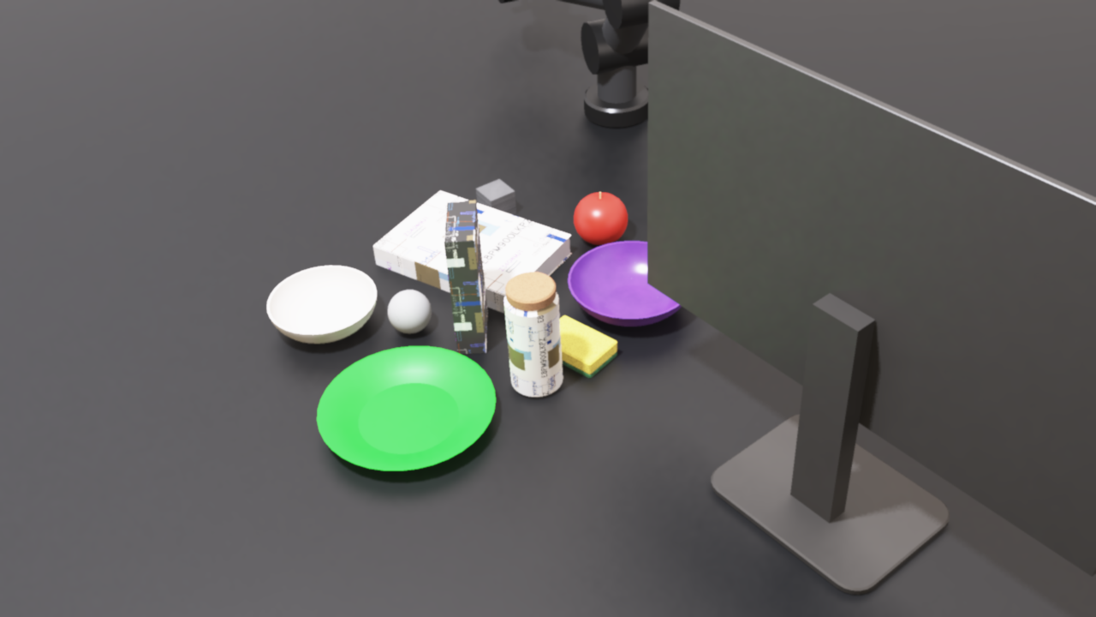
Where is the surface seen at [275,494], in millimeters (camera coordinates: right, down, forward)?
(-311, 212, 1384)

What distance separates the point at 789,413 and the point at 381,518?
0.49 m

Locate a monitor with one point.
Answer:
[874,303]

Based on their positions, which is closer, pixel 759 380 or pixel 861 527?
pixel 861 527

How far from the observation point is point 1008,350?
3.380 ft

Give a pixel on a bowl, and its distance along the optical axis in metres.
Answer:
[322,303], 1.642 metres

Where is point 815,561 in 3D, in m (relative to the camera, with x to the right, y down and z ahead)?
(0.278, 0.263, 1.261)

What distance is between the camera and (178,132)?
2.02 m

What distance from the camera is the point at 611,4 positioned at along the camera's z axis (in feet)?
5.80

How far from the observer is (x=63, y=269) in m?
1.74

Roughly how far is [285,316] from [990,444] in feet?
3.00

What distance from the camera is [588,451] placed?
141.2 centimetres

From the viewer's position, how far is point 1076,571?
1248 mm

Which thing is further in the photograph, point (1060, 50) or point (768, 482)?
point (1060, 50)

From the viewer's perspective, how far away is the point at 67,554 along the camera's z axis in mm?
1330

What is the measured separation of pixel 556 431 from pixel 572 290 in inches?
8.66

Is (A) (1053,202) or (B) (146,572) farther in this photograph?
(B) (146,572)

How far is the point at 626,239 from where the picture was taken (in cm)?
173.0

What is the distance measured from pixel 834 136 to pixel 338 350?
0.75 meters
